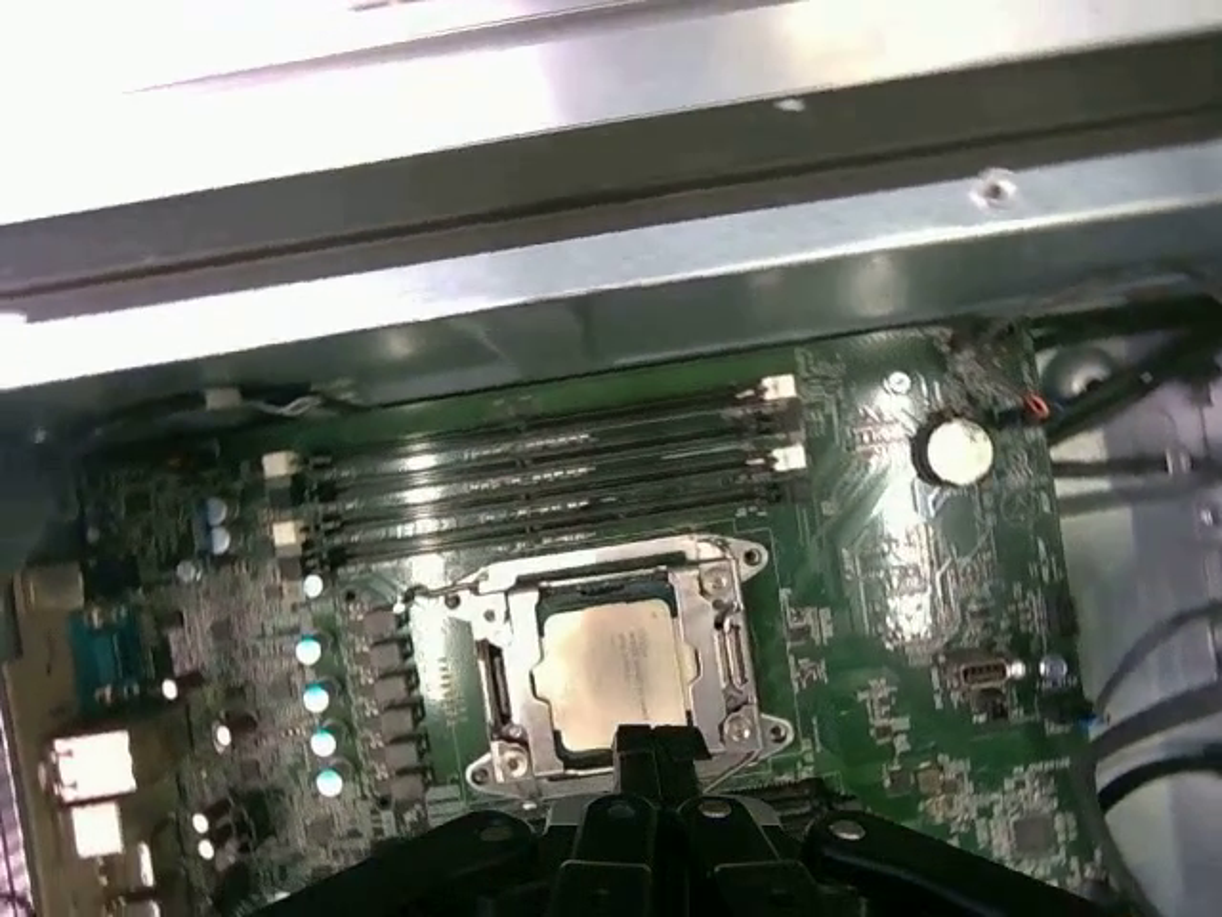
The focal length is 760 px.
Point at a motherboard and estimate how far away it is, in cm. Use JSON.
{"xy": [354, 629], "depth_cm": 23.9}
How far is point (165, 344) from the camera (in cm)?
8.8
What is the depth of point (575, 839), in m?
0.105
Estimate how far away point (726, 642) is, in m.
0.231
